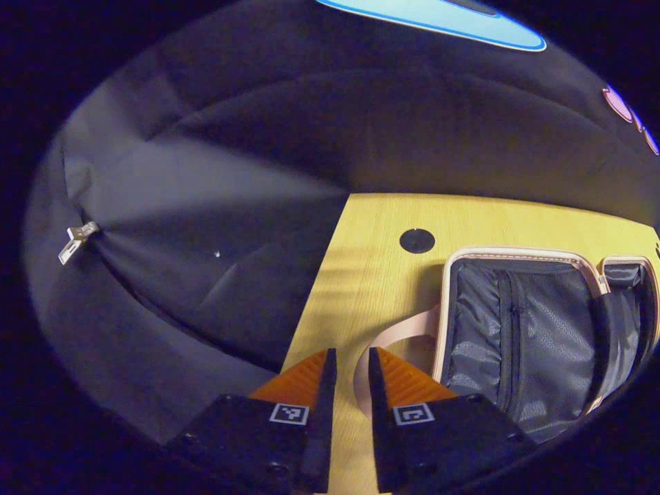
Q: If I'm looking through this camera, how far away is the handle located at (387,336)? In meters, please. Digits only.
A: 0.209
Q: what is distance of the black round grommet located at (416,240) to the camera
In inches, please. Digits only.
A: 13.2
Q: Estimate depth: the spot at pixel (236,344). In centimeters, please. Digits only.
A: 42.5
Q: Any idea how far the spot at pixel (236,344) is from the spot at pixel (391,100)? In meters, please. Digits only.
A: 0.576
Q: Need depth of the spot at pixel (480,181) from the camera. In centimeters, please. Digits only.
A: 30.5
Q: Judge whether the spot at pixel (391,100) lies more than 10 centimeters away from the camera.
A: Yep
